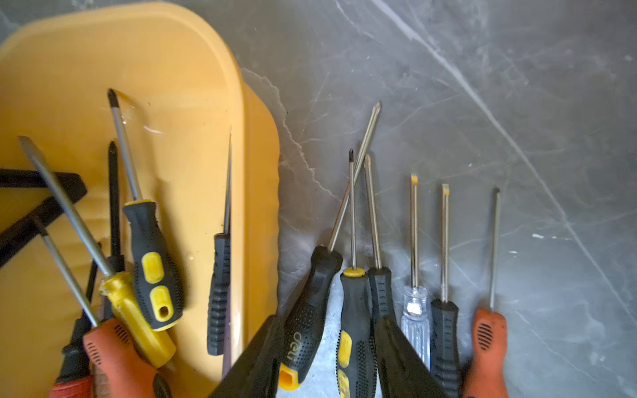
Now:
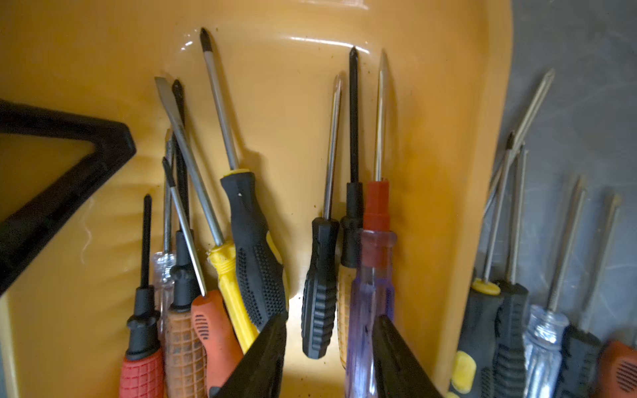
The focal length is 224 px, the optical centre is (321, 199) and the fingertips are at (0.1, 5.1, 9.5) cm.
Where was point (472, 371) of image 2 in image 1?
[349, 346]
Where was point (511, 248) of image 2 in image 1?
[374, 239]
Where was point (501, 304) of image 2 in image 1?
[367, 285]
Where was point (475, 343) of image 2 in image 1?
[349, 321]
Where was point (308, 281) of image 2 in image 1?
[211, 287]
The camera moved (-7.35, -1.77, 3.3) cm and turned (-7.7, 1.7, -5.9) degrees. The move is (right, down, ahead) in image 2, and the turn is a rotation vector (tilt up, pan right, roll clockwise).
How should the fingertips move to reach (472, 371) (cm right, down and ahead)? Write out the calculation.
Match in image 1: (349, 346)
Lens distortion: small
Corrected for the turn = (349, 346) rotated by (7.7, -1.7, 5.9) degrees = (328, 308)
Shift in x = 328 - 472 = -144 px
Pixels from centre = 328 - 321 = 7 px
Depth = (focal length × move right - pixels from centre × move ahead) / shift = (224 × (-7.35) - 7 × 3.3) / (-144) = (-1646.4 - 23.1) / (-144) = -1669.5 / (-144) = 11.6 cm
Right of the camera ≈ 7.8 cm
Down from the camera ≈ 8.3 cm
Offset = (right, down, depth) - fingertips = (7.8, 8.3, 11.6) - (0.1, 5.1, 9.5) = (7.7, 3.2, 2.1) cm
Would closing now pinch that exact spot? no
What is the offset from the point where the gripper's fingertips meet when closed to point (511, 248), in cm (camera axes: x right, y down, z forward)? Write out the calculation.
Match in image 1: (374, 239)
Lens distortion: small
Corrected for the turn = (374, 239) rotated by (7.7, -1.7, 5.9) degrees = (363, 213)
Shift in x = 363 - 511 = -148 px
Pixels from centre = 363 - 321 = 42 px
Depth = (focal length × move right - pixels from centre × move ahead) / shift = (224 × (-7.35) - 42 × 3.3) / (-148) = (-1646.4 - 138.6) / (-148) = -1785 / (-148) = 12.1 cm
Right of the camera ≈ 10.3 cm
Down from the camera ≈ 2.5 cm
Offset = (right, down, depth) - fingertips = (10.3, 2.5, 12.1) - (0.1, 5.1, 9.5) = (10.2, -2.6, 2.6) cm
Would closing now pinch that exact spot? no
